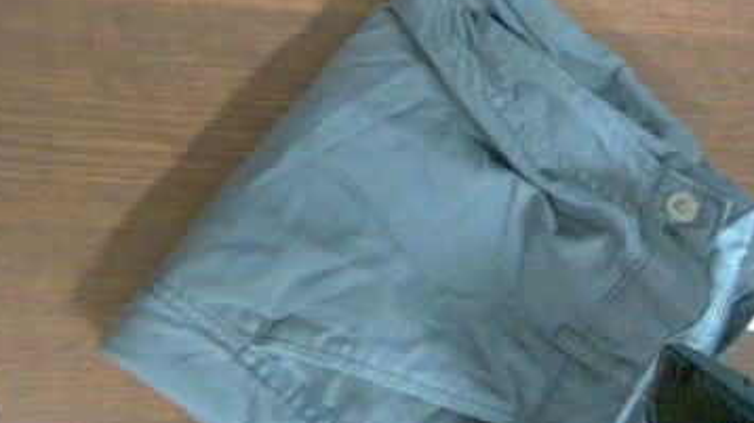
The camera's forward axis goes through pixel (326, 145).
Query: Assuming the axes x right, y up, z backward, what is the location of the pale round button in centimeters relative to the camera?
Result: (18.5, -3.1, -35.2)
